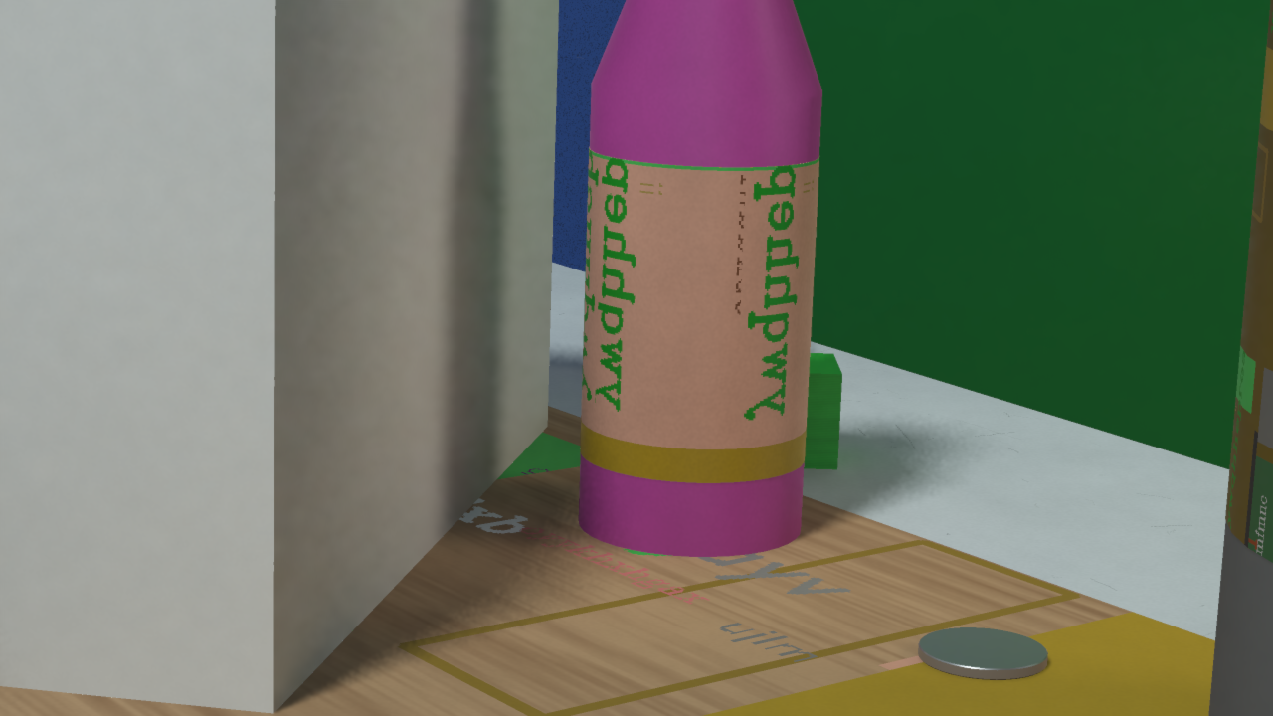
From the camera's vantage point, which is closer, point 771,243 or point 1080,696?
point 1080,696

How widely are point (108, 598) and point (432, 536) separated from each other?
101mm

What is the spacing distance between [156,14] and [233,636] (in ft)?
0.322

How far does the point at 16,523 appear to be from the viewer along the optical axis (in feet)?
1.288

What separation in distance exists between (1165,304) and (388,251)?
0.504 meters

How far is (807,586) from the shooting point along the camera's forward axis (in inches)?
18.37

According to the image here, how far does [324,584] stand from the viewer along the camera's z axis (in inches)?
16.27

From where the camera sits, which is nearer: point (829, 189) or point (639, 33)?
point (639, 33)

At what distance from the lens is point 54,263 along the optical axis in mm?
382

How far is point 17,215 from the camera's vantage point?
15.03 inches

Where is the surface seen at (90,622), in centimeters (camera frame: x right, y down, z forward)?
(-8.7, 4.2, 39.4)

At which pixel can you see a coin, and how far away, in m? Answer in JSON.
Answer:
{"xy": [983, 653], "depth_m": 0.425}

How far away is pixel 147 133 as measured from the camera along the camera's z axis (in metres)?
0.375

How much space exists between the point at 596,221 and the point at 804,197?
0.134 feet

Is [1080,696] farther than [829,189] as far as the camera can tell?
No

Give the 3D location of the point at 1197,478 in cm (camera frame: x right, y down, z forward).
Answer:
(12.7, 2.7, 55.8)

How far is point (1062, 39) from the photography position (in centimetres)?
91.5

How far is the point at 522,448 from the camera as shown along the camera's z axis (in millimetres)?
558
